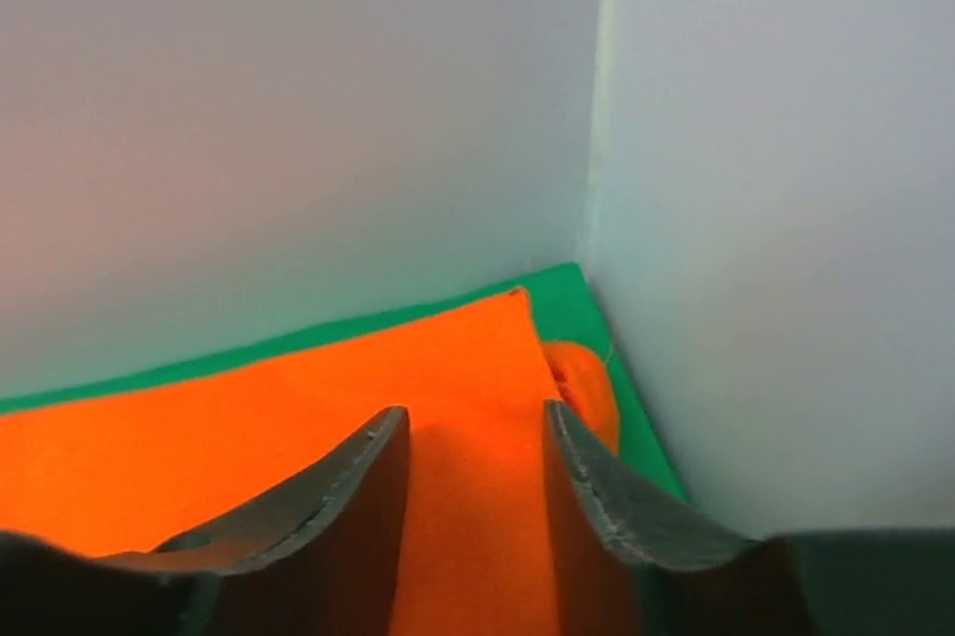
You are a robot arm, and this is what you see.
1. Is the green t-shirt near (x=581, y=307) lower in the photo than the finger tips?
No.
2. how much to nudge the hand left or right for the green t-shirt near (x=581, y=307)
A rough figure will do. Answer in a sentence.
Compared with the fingertips, the green t-shirt near (x=581, y=307) sits off to the side by 3 cm right.
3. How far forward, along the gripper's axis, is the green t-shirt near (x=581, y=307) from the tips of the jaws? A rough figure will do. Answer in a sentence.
The approach depth from the fingertips to the green t-shirt near (x=581, y=307) is about 7 cm.
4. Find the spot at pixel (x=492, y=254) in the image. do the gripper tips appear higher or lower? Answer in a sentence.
In the image, the gripper tips appear lower than the spot at pixel (x=492, y=254).
